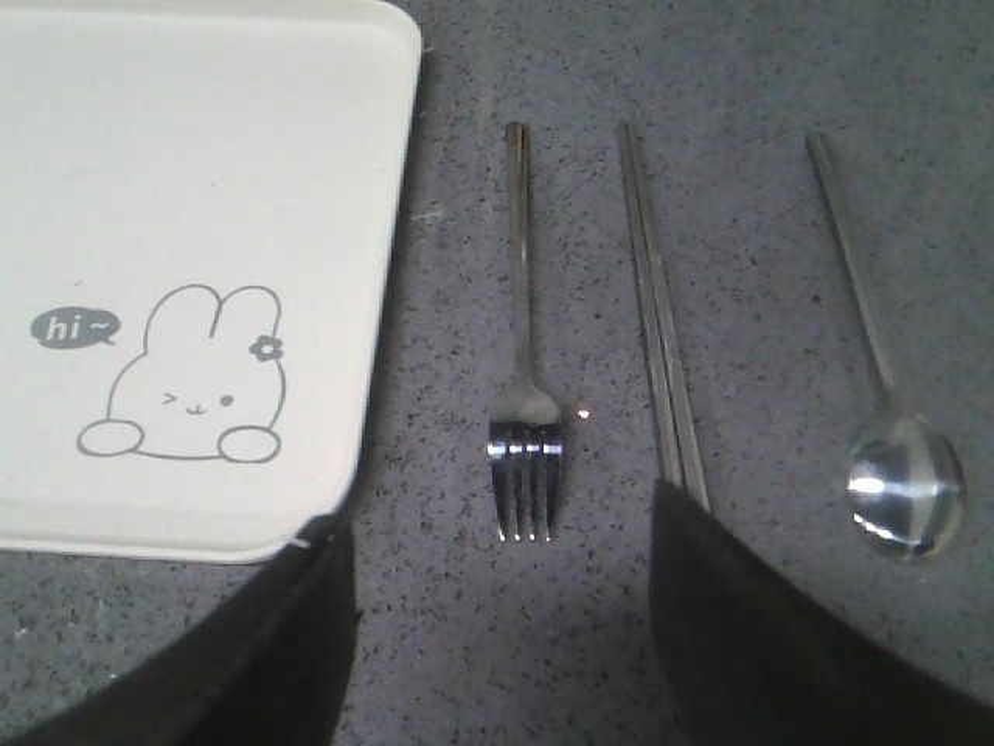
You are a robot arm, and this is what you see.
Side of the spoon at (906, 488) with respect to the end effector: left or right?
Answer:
right
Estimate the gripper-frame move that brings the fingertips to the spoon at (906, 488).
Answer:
right 13.0 cm; down 5.8 cm; forward 12.2 cm
